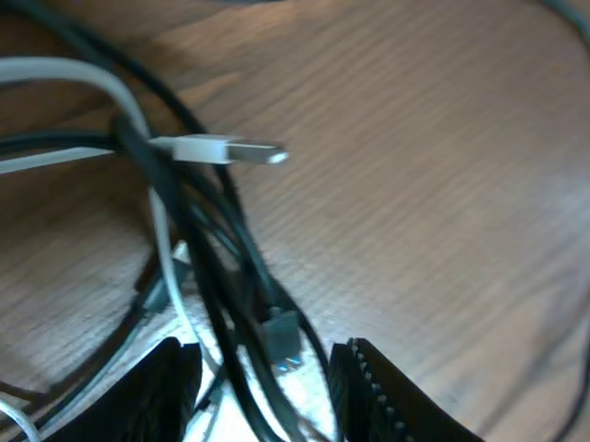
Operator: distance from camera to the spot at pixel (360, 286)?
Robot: It's 18cm away.
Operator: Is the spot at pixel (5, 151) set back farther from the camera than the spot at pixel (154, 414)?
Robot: Yes
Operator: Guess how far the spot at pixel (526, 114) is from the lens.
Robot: Roughly 21cm from the viewpoint.
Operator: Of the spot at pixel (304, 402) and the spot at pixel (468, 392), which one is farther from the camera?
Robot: I'd go with the spot at pixel (468, 392).
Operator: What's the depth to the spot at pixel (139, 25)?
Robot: Maybe 13cm.
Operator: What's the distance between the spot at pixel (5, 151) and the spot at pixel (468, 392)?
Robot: It's about 23cm.
